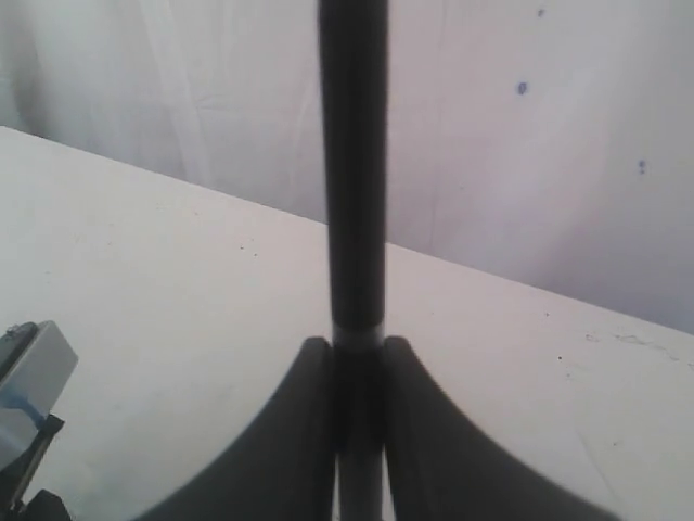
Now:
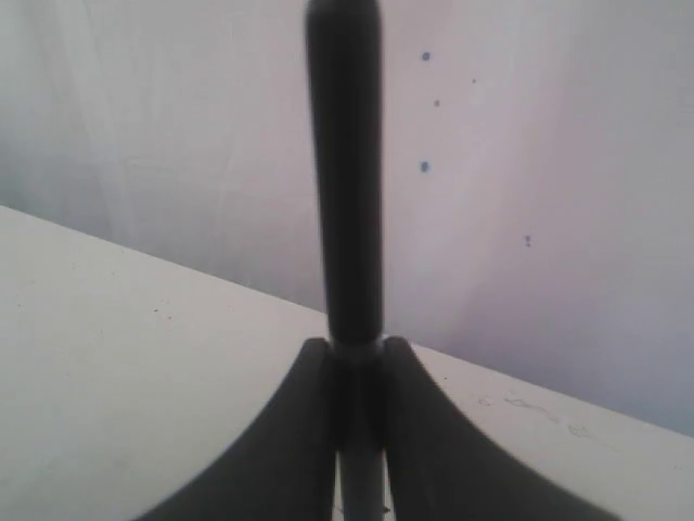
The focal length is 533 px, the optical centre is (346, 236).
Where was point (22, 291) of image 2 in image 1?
[110, 230]
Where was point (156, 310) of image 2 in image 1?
[241, 248]
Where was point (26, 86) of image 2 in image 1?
[95, 26]
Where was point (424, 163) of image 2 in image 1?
[521, 84]
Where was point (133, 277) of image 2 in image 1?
[215, 216]
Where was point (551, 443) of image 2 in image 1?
[669, 380]
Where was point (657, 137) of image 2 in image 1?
out of view
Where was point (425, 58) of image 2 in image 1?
out of view
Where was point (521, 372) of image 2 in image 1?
[623, 309]
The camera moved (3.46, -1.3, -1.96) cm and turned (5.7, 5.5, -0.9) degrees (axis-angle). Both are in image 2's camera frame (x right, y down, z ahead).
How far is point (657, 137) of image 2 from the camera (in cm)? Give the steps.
Match in image 1: out of view, so can't triangulate
Estimated depth ≈ 40.0 cm
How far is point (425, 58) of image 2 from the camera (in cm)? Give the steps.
Match in image 1: out of view, so can't triangulate
Estimated depth ≈ 46.5 cm
